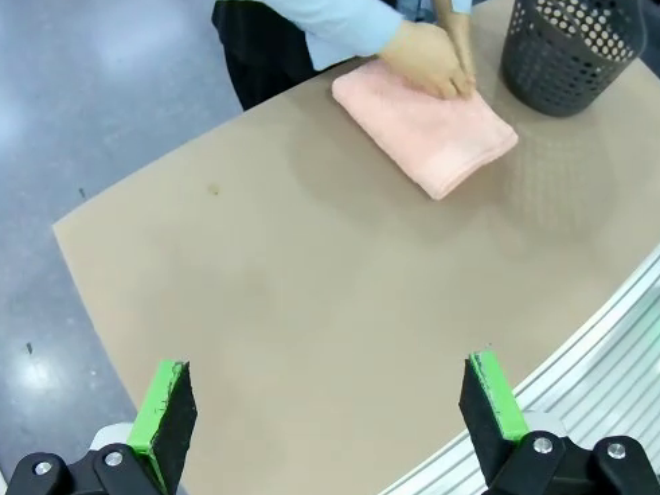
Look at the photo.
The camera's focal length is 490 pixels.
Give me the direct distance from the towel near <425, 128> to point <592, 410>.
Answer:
Just about 58.9 centimeters.
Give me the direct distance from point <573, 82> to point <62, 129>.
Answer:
Just about 189.4 centimeters.
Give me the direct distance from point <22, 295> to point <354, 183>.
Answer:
Just about 143.7 centimeters.
